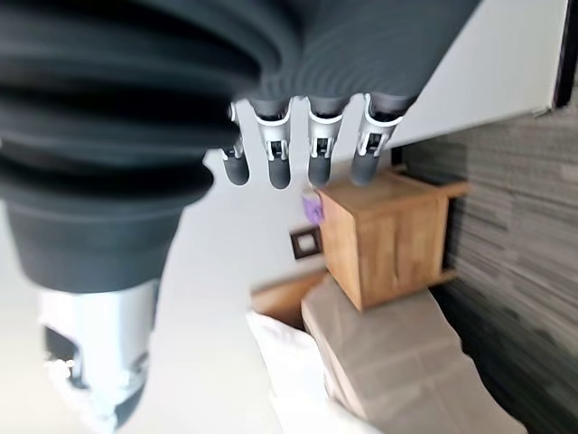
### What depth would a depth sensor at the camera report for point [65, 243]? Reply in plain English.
Point [65, 243] is at a depth of 0.074m.

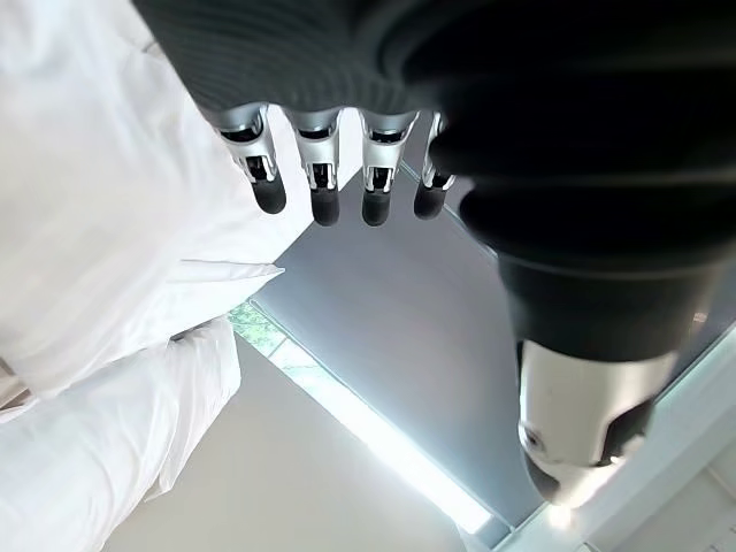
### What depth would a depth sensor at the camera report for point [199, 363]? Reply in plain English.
Point [199, 363] is at a depth of 0.891m.

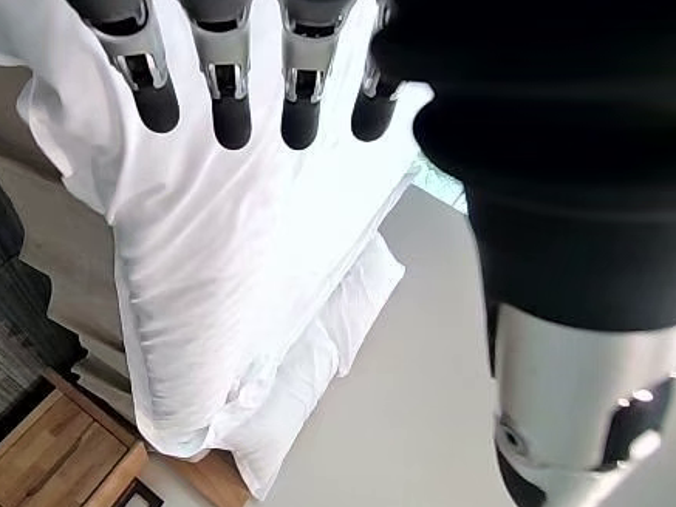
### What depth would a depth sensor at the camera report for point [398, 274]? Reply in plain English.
Point [398, 274] is at a depth of 2.038m.

